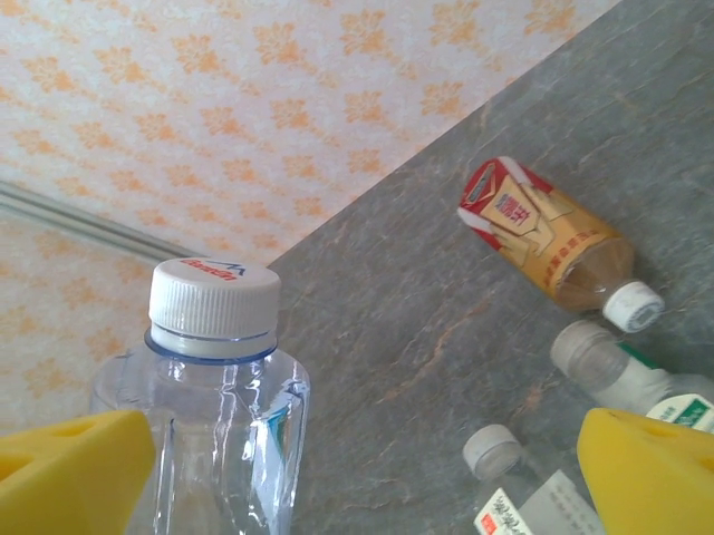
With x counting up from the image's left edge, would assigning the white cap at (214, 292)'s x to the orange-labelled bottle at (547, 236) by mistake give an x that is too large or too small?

Too small.

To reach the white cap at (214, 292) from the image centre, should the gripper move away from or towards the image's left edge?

Towards.

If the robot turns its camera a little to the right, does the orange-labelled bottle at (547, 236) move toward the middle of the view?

Yes.

